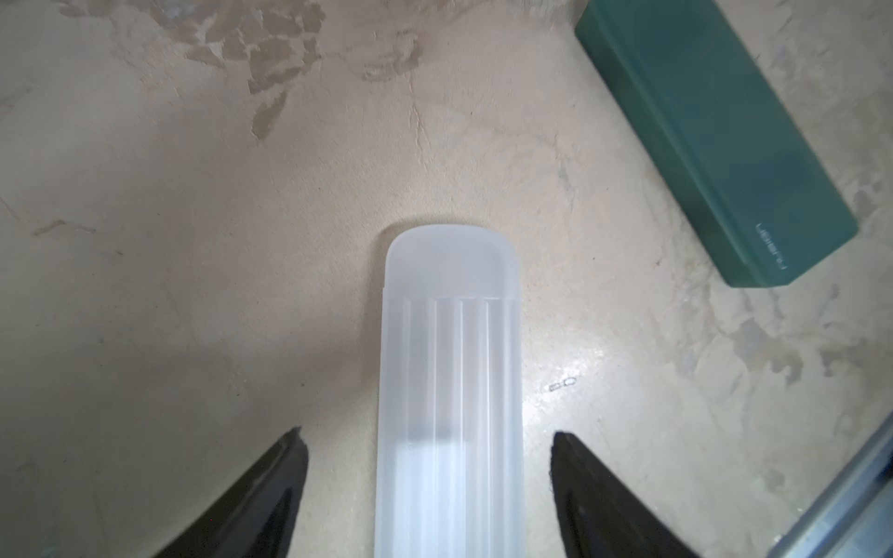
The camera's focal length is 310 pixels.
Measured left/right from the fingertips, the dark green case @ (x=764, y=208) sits 19.6 centimetres to the right.
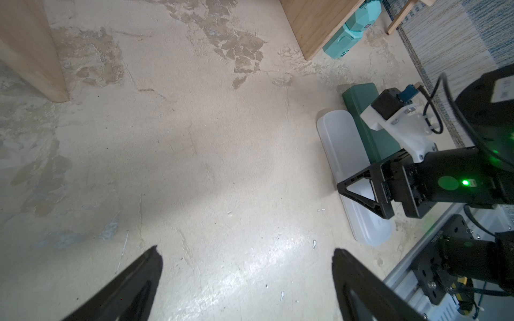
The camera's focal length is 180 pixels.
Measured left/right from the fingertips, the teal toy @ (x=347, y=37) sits 18.5 centimetres to the right.
